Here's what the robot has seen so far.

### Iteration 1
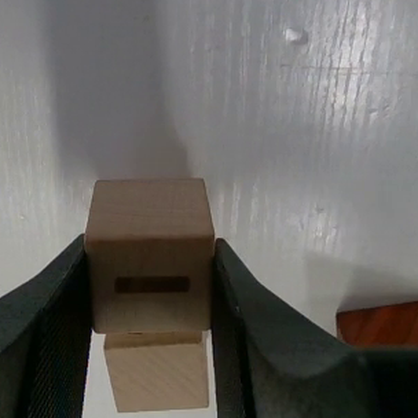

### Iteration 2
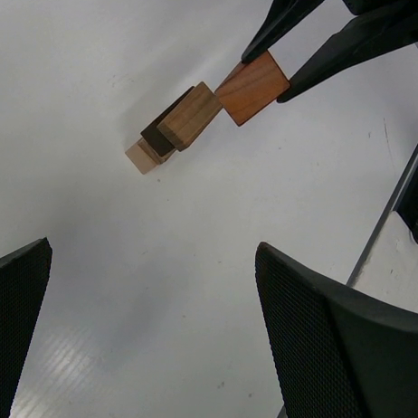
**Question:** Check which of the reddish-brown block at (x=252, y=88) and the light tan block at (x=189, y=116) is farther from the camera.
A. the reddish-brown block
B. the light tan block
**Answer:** B

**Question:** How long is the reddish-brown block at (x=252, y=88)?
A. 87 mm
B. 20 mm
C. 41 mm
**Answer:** C

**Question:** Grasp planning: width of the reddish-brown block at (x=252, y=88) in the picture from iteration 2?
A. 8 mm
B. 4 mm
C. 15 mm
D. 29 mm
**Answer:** D

